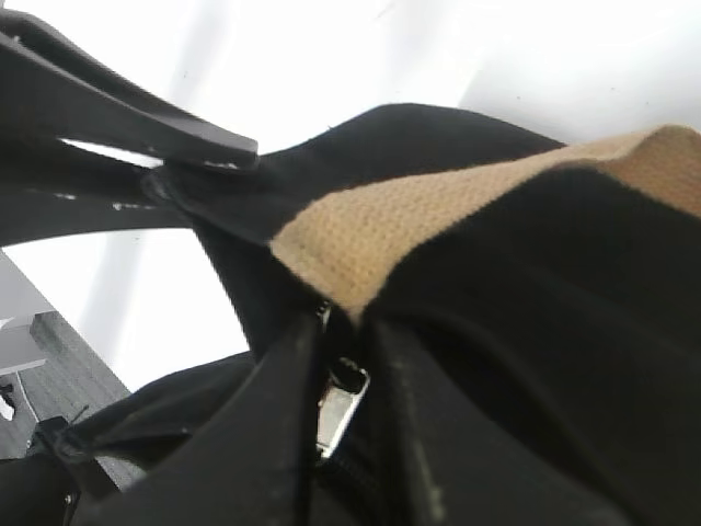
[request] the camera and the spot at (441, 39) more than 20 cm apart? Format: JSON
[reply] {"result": true}
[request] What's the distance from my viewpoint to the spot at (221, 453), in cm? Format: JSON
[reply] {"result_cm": 6.9}
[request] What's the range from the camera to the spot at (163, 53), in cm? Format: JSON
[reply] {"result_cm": 37.8}
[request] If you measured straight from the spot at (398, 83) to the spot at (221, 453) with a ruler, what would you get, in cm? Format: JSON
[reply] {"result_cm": 24.6}
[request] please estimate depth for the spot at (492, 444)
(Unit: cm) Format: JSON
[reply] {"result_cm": 7.1}
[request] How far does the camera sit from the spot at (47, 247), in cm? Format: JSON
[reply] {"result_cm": 48.5}
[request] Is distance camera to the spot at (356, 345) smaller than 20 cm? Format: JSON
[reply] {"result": true}
